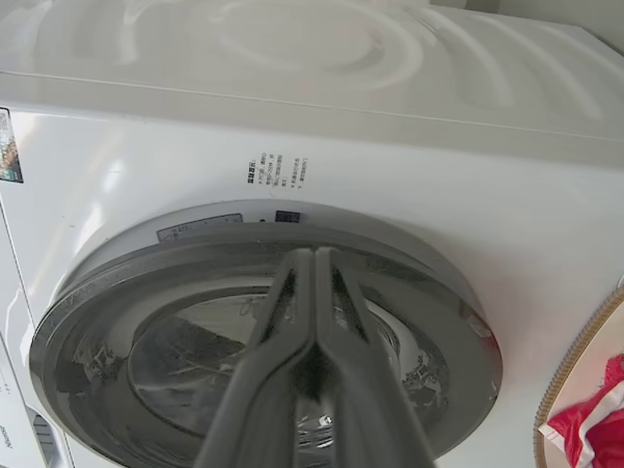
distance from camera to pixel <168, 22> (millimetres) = 532
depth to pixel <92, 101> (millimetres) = 388
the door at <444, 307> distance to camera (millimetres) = 453
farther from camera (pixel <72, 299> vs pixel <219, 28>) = pixel <219, 28>
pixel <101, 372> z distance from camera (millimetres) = 515
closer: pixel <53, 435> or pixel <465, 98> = pixel <465, 98>
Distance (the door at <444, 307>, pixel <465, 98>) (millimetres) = 197
